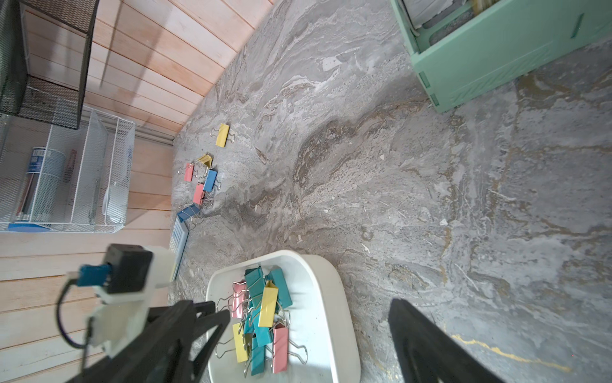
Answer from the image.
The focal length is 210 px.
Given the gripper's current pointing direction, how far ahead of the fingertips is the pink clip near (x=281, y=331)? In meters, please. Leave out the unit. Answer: 0.125
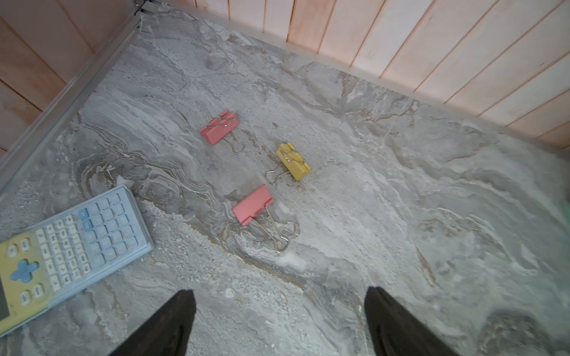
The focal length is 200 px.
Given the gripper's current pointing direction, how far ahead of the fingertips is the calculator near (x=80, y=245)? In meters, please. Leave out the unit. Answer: 0.090
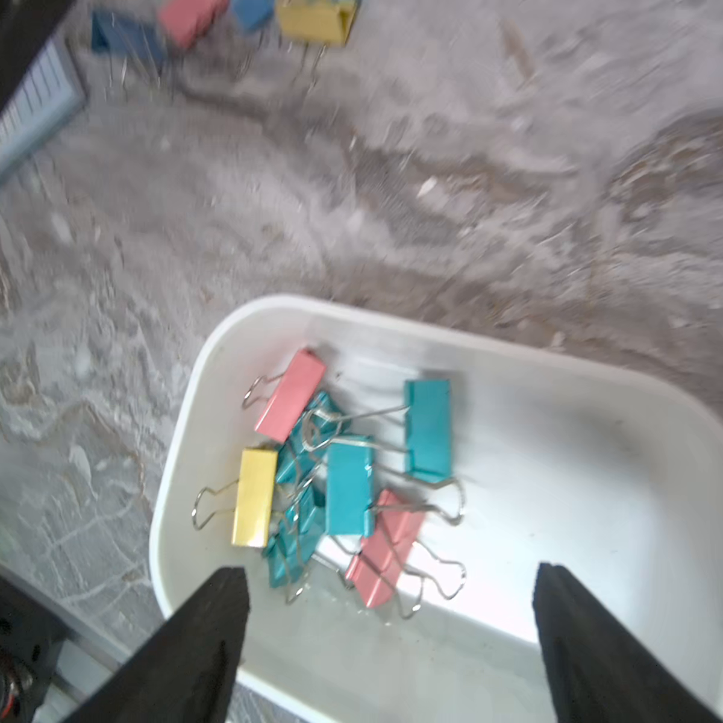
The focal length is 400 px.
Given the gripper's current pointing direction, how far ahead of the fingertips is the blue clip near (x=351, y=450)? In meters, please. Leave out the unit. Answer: 0.115
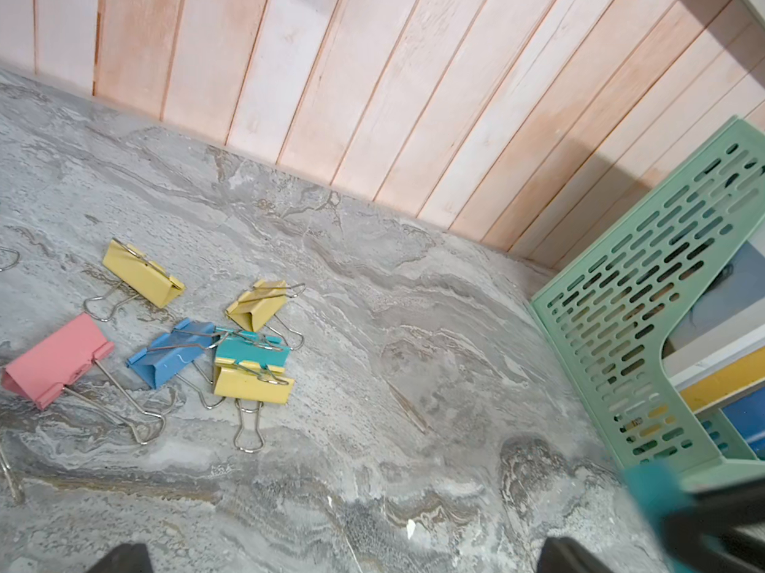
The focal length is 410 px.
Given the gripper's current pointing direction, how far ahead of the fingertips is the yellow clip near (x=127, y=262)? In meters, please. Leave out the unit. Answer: 0.203
